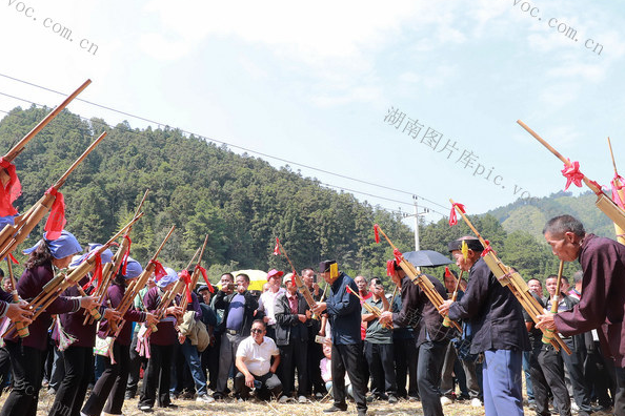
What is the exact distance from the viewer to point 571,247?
14.0ft

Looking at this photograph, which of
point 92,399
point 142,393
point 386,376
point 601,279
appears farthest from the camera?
point 386,376

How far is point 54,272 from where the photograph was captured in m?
5.45

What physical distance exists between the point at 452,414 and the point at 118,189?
65.5m

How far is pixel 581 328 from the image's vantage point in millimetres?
4042

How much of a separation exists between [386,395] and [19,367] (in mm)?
6765

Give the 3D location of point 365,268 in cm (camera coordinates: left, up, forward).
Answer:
(-560, -661, 6480)

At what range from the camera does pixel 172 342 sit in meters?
8.92

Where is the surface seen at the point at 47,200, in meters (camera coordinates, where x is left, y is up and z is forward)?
(1.76, 0.05, 3.84)

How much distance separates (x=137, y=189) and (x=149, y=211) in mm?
3048

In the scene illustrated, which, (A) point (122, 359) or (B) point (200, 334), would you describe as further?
(B) point (200, 334)

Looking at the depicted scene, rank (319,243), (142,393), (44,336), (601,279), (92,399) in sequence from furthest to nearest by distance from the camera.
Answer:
(319,243) → (142,393) → (92,399) → (44,336) → (601,279)

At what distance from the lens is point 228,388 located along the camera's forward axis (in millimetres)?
11159

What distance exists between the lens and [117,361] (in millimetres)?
7230

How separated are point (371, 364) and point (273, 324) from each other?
189 cm

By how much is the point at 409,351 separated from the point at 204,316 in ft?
12.2

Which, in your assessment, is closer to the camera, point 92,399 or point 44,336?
point 44,336

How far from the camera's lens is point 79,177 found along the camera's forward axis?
238 ft

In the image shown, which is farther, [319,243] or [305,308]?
[319,243]

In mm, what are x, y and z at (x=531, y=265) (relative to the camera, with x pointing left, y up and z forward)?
(-27688, -7463, 78370)

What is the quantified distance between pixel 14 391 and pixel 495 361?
4.21 m

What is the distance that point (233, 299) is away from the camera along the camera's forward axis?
11.0m

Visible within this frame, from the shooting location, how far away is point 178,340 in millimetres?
9572
